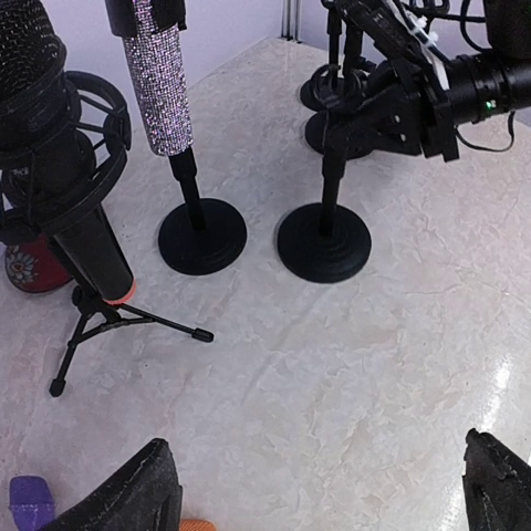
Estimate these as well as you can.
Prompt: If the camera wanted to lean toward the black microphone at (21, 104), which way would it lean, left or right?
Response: left

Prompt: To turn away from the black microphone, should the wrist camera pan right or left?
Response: right

